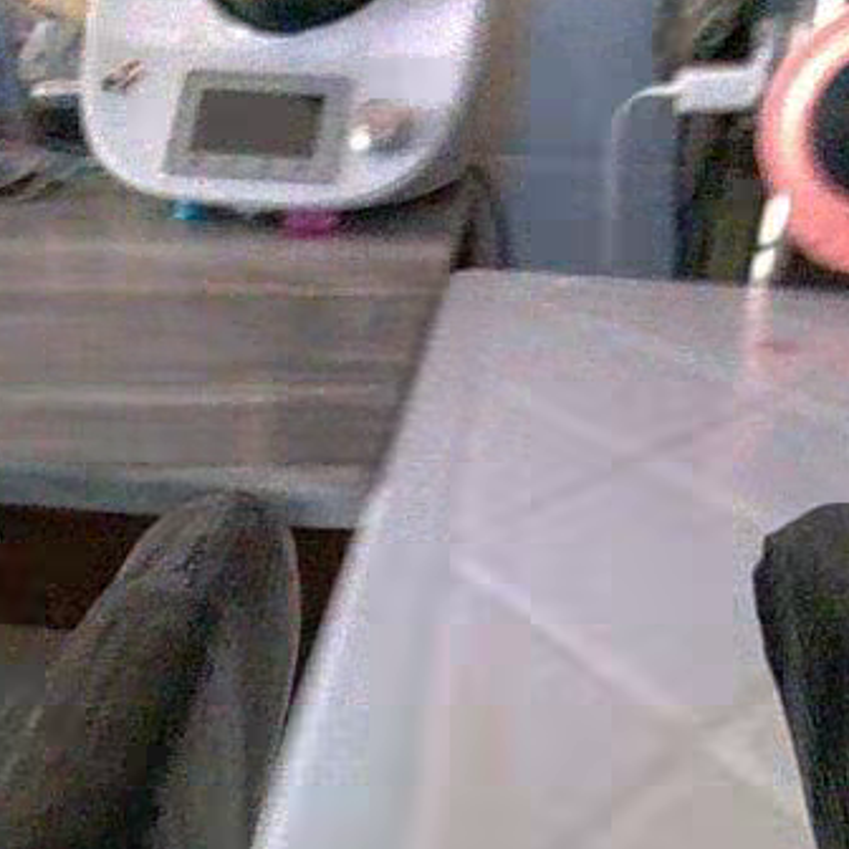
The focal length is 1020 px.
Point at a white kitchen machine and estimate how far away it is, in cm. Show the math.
Position in the image: (289, 46)
Edge pixels: (87, 54), (486, 54)
Size in the image = 486 - 87 = 399 px
Real size ≈ 28.8 cm
Distance from the camera = focal length × real size / size in the image = 1020 × 28.8 / 399 = 73.6 cm
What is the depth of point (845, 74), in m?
0.566
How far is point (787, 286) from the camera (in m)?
0.637
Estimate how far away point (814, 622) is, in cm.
8.9
